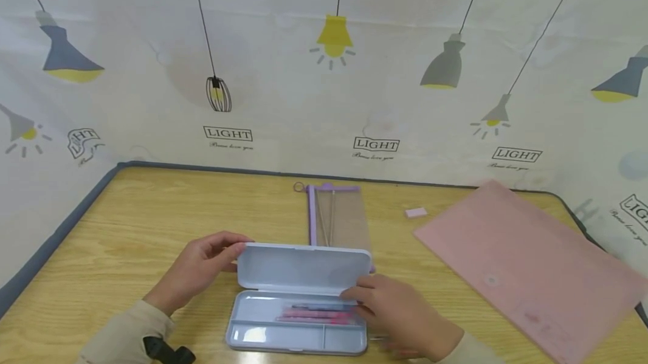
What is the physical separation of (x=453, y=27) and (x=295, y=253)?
1.450 ft

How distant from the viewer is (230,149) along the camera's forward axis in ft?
2.095

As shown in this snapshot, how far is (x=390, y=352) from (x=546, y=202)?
506 millimetres

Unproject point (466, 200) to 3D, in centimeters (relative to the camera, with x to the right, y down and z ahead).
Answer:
(30.2, 4.5, 64.1)

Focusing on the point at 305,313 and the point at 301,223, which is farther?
the point at 301,223

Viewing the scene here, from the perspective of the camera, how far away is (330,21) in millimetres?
450

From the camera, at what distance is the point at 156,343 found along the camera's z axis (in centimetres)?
34.5

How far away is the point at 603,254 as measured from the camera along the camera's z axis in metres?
0.528

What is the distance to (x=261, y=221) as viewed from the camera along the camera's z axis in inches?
23.19

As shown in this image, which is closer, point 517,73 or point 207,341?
point 207,341

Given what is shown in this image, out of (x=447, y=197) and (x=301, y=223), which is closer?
(x=301, y=223)

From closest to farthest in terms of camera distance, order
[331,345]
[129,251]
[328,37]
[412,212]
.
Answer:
[331,345]
[328,37]
[129,251]
[412,212]

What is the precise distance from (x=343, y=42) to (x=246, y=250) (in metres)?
0.375

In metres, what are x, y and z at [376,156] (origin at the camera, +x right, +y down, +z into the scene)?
(0.109, -0.058, 0.637)

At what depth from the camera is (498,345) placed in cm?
43.8

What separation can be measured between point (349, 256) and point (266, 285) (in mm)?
141

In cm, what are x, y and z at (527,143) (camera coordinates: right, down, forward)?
(40.5, -8.5, 60.6)

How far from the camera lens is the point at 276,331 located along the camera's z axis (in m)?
0.429

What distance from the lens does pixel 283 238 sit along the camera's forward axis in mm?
559

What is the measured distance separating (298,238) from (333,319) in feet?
0.569

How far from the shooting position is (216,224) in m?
0.582

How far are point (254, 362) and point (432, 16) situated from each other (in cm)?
59.4

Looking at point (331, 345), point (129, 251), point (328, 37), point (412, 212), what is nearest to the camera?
point (331, 345)
